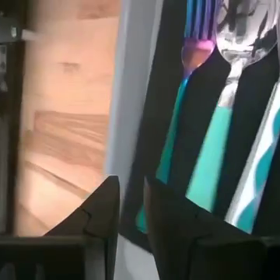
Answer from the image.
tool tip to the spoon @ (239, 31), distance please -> Roughly 12.7 cm
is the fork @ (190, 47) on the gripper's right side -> Yes
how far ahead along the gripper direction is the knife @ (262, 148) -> Roughly 4.3 cm
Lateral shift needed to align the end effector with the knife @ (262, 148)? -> 8.3 cm to the right
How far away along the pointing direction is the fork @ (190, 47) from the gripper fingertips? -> Roughly 9.7 cm
